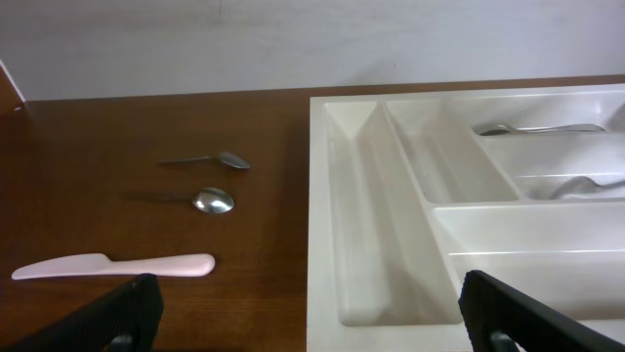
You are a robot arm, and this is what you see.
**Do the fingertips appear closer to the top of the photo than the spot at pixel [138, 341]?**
Yes.

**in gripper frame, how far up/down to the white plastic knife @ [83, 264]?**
12.1 cm down.

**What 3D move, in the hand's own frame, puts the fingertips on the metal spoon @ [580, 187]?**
28.4 cm right, 8.4 cm down, 22.5 cm forward.

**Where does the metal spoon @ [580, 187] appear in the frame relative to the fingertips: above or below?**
Above.

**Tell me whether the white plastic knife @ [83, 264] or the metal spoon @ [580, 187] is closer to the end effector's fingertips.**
The white plastic knife.

